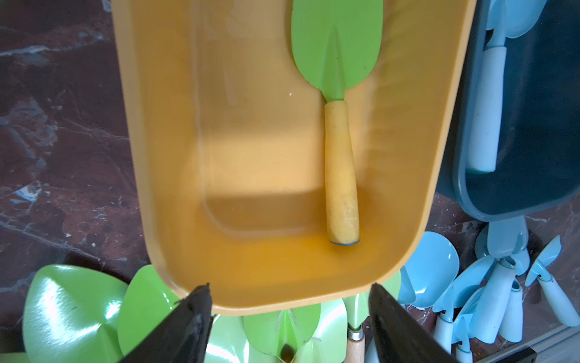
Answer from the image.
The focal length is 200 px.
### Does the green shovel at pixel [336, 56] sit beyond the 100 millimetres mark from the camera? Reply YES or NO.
YES.

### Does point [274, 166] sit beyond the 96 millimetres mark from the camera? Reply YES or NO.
YES.

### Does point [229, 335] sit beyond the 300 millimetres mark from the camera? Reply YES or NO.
NO.

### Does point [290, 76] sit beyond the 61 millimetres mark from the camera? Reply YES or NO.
YES.

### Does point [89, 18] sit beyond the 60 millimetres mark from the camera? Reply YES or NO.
YES.

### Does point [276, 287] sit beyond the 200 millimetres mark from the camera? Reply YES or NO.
NO.

